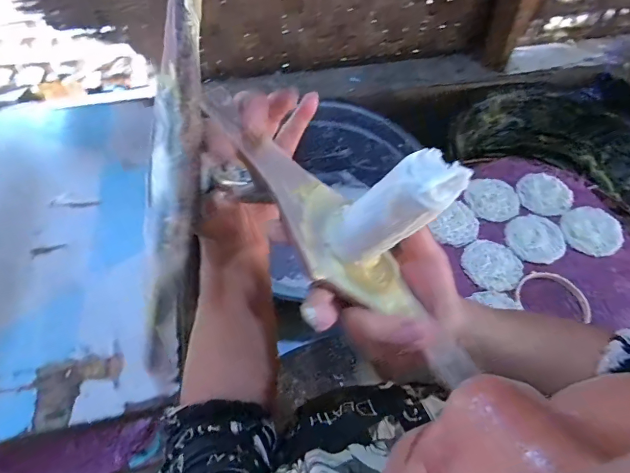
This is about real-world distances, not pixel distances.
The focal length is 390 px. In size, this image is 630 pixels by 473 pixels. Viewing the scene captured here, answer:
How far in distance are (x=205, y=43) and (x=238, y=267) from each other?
2.294ft

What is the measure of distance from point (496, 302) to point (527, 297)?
0.148ft

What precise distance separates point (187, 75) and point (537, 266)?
50.6 centimetres

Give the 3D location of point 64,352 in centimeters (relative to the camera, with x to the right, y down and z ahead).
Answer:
(-28.6, 13.2, 45.5)

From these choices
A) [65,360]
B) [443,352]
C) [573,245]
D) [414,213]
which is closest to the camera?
[414,213]

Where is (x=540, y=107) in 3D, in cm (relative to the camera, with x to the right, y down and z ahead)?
(49.1, -28.0, 84.1)

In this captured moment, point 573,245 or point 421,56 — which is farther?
point 421,56

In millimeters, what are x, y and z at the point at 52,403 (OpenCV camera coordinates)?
(-277, 177, 422)

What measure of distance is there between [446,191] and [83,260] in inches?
19.79

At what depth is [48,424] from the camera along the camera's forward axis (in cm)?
41.5

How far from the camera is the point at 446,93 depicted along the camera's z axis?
87.2 cm

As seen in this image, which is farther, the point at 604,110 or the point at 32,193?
the point at 604,110

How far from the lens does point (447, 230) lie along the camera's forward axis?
562 millimetres

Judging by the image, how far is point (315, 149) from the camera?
0.870m

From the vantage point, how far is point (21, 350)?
46.0 centimetres

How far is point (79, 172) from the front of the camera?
614 mm

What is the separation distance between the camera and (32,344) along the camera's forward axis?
0.464 meters

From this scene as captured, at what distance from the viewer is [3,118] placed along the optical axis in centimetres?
68.7

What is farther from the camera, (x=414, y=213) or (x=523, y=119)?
(x=523, y=119)

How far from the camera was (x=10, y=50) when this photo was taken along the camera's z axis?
0.953 meters

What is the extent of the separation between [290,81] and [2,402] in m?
0.806

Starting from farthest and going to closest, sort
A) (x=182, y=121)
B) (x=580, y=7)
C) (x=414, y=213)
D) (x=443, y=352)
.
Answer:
(x=580, y=7)
(x=443, y=352)
(x=182, y=121)
(x=414, y=213)

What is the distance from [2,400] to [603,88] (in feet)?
3.903
